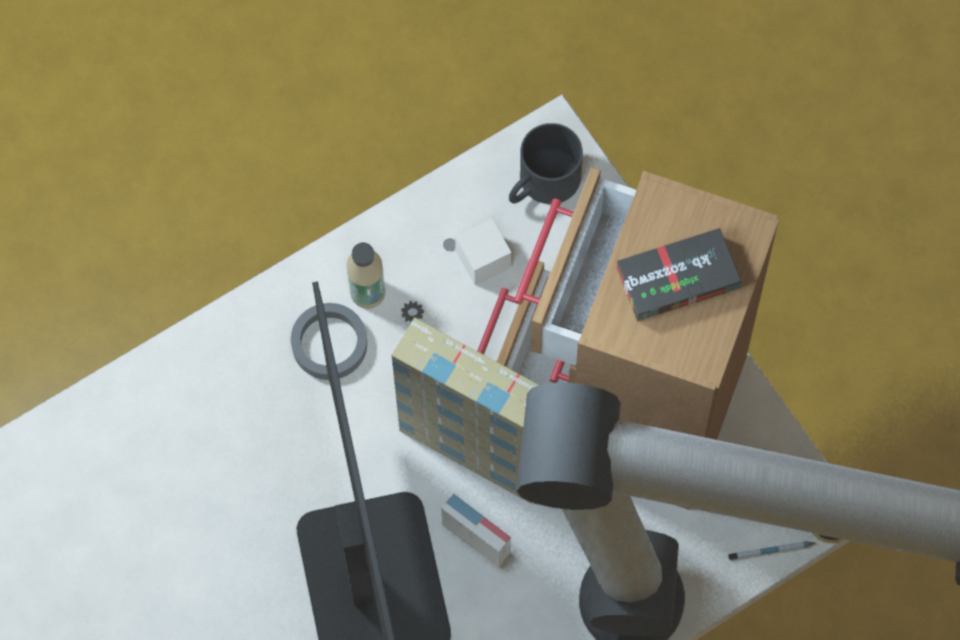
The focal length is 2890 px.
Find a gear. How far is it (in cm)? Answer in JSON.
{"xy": [408, 308], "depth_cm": 387.9}
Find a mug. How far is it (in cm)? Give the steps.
Location: (549, 164)
Opposite edges: (541, 202), (560, 124)
Span in the image = √((560 − 541)² + (202 − 124)²) = 80 px
Physical span ≈ 10.8 cm
Distance from the camera = focal length × physical span / span in the image = 2890 × 10.8 / 80 = 390.2 cm
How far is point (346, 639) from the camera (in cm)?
371.8
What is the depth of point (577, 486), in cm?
310.2
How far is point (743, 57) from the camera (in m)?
5.05
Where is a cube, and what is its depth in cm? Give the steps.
Location: (483, 251)
Opposite edges: (471, 228), (494, 274)
Span in the image = √((494 − 471)² + (274 − 228)²) = 51 px
Physical span ≈ 7.1 cm
Distance from the camera = focal length × physical span / span in the image = 2890 × 7.1 / 51 = 402.3 cm
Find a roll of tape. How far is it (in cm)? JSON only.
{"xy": [331, 313], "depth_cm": 386.7}
